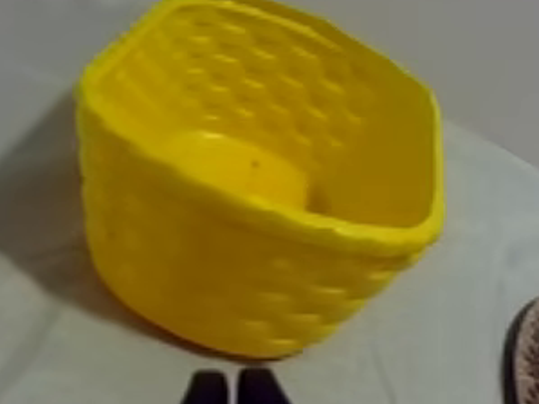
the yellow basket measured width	0.18 m
